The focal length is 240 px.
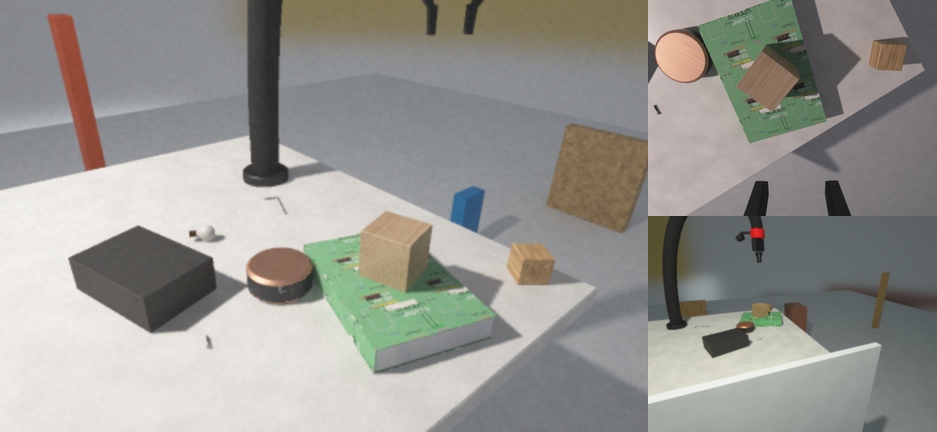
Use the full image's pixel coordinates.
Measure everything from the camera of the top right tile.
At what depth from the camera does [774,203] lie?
1.71m

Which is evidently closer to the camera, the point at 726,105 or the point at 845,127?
the point at 726,105

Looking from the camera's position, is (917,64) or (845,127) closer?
(917,64)

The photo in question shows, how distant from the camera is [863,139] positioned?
151.1 centimetres

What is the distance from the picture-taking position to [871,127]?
1.48 m

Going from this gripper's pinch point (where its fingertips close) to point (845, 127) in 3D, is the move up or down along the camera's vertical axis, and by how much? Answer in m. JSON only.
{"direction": "down", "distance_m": 0.080}

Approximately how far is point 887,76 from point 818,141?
1.12 metres

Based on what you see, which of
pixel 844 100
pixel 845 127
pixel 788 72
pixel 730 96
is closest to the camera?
pixel 788 72

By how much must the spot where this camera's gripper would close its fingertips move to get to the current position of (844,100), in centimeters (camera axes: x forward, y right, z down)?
(31.3, 9.5, -5.7)

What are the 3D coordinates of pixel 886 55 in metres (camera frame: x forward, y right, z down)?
(0.367, 0.146, -0.082)

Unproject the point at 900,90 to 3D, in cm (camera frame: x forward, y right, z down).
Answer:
(138.6, 63.9, -10.5)

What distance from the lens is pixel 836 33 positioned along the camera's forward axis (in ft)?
1.29

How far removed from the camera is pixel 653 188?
515mm

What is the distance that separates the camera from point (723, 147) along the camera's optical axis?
18.76 inches

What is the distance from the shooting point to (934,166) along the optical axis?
1595 millimetres

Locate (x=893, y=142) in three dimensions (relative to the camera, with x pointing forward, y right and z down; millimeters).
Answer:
(1521, 652, 223)

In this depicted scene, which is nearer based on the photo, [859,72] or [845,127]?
[859,72]

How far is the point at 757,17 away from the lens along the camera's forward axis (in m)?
0.35

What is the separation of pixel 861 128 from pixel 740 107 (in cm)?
119.9

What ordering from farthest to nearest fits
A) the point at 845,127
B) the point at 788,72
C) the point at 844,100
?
the point at 845,127
the point at 844,100
the point at 788,72

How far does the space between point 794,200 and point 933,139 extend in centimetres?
102.3

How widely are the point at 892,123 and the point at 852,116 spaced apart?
257mm

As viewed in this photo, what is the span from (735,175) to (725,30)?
0.30 meters

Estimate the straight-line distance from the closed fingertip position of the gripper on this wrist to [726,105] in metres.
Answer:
0.34

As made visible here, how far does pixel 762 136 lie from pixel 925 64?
1244 mm

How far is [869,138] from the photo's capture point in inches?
59.42

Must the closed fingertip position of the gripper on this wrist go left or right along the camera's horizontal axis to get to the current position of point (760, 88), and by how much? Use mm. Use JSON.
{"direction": "left", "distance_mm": 46}
